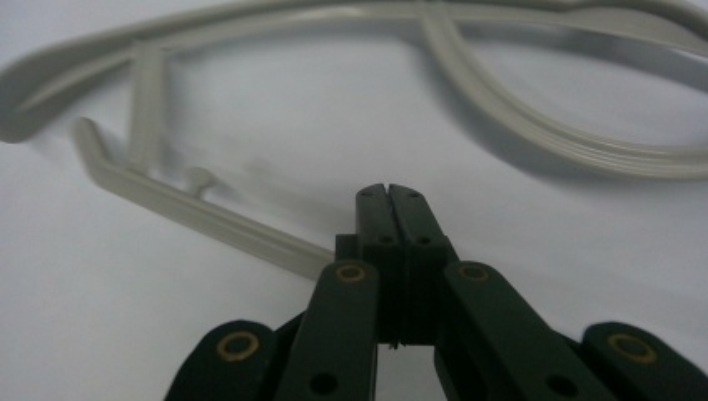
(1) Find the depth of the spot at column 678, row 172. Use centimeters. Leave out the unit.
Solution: 11.3
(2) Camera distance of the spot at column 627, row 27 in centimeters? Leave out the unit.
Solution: 10.5
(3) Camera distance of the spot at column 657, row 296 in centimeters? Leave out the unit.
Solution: 11.4
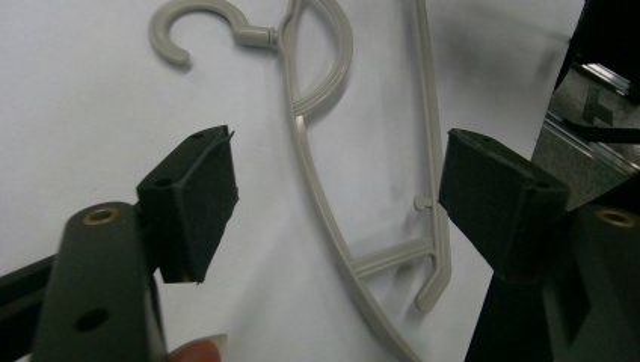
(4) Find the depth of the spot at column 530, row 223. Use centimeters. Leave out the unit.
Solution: 7.6
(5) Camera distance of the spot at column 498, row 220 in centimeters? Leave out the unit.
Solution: 8.4
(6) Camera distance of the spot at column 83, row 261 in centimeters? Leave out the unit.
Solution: 6.3
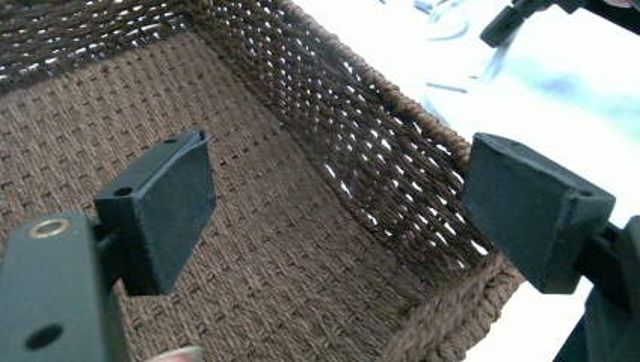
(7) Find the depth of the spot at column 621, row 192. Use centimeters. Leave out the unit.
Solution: 30.9
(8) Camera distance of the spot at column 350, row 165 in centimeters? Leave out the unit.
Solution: 24.0
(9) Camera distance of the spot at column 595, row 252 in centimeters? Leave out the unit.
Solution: 6.8
